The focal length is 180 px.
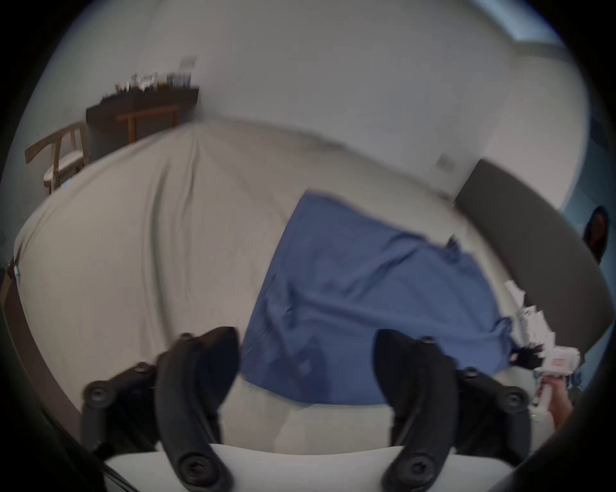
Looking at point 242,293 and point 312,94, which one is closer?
point 242,293

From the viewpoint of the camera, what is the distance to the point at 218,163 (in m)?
0.433

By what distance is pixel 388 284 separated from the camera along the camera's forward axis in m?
0.279

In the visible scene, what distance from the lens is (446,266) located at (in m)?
0.382

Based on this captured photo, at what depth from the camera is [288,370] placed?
15.1 centimetres

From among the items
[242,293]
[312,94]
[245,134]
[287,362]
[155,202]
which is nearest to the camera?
[287,362]

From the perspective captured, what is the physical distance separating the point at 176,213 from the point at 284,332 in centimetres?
25.8

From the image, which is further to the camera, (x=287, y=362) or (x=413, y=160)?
(x=413, y=160)

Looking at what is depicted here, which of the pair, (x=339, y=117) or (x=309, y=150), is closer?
(x=309, y=150)

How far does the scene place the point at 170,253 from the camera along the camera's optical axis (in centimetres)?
20.1

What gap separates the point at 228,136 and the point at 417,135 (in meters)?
1.203

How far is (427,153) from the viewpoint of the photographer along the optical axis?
41.21 inches

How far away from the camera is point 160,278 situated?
172 millimetres

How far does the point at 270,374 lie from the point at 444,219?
0.873 meters

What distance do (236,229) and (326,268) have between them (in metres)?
0.151

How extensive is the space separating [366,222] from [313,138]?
35.41 inches

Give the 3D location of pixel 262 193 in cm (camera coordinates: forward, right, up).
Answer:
(37.1, -9.8, 11.4)

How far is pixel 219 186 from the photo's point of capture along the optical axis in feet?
1.140

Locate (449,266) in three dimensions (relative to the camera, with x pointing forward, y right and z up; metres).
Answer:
(0.386, 0.370, -0.052)

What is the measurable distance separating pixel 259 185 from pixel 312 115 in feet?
3.244

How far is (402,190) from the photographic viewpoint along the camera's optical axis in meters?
0.757

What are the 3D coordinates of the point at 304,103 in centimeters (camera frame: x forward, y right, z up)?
(97.1, -2.8, 95.5)

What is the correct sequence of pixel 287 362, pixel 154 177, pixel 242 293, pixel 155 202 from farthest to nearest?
pixel 154 177
pixel 155 202
pixel 242 293
pixel 287 362
